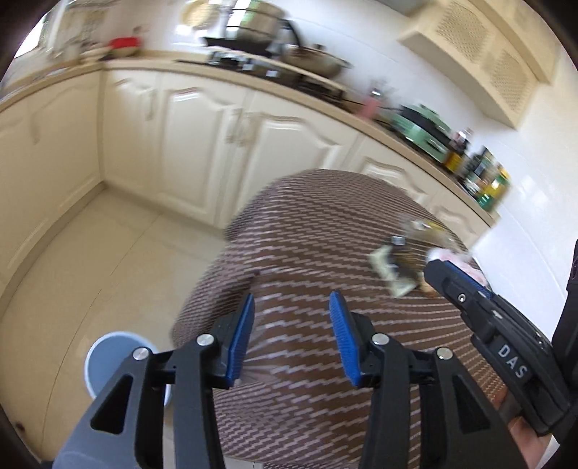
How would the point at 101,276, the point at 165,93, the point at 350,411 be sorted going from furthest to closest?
1. the point at 101,276
2. the point at 165,93
3. the point at 350,411

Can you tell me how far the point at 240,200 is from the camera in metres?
0.931

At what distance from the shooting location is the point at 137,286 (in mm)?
766

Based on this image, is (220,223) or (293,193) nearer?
(293,193)

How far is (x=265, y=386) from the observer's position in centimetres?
14.1

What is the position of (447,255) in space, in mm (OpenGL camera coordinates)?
(248, -22, -291)

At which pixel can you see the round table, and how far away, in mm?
(307, 252), 224 mm

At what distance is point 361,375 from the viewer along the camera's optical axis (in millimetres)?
63

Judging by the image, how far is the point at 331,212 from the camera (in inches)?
11.59

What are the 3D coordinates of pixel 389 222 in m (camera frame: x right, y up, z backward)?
(0.165, 0.032, -0.347)

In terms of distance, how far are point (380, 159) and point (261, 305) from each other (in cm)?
73.4

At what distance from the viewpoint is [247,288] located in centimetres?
19.7

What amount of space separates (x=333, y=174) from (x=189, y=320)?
0.358 meters

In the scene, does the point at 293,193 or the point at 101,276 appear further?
the point at 101,276

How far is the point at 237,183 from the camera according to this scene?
0.879m

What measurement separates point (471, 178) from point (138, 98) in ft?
5.287

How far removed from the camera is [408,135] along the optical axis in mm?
780

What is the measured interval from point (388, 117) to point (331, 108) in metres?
0.622
